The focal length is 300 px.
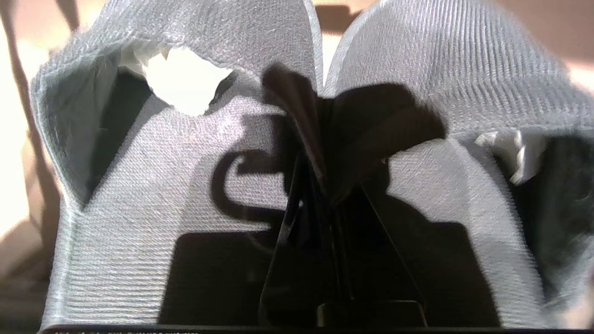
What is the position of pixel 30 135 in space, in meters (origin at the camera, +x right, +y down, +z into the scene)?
(-0.425, -0.053, 0.472)

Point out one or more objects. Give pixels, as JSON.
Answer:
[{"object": "slippers", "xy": [153, 194]}]

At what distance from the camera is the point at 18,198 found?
0.51 metres

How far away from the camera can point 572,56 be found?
0.41 m

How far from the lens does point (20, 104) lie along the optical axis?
0.46 m

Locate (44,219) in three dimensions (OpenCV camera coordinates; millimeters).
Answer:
(-445, 89, 521)

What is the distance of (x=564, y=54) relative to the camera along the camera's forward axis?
408 mm

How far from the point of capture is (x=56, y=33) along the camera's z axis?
1.381 ft

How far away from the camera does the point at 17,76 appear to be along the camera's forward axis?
44.3cm

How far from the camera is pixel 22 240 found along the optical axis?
53.6 cm

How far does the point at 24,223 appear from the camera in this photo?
1.722 feet
